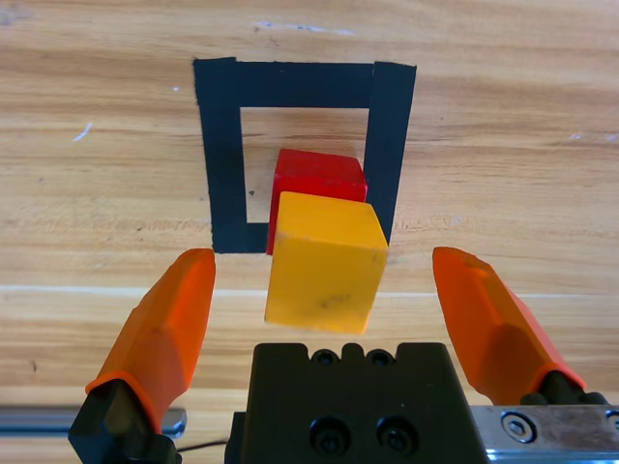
Check whether the width of the yellow cube at pixel column 330, row 251 is under 0.9 inches.
=> No
Depth to the red cube at pixel column 310, row 173, please. Roughly is fine. Answer in a sentence.
=> The range from the camera to the red cube at pixel column 310, row 173 is 6 inches.
Which is nearer to the camera, would you say: the black tape at pixel column 228, row 84 or the yellow cube at pixel column 330, row 251? Answer in a sentence.
=> Measured from the camera, the closer of the black tape at pixel column 228, row 84 and the yellow cube at pixel column 330, row 251 is the yellow cube.
What distance is there between the black tape at pixel column 228, row 84 and the red cube at pixel column 310, row 173? Roughly is fine. Answer in a sentence.
=> The 3D distance between the black tape at pixel column 228, row 84 and the red cube at pixel column 310, row 173 comes to 2 inches.
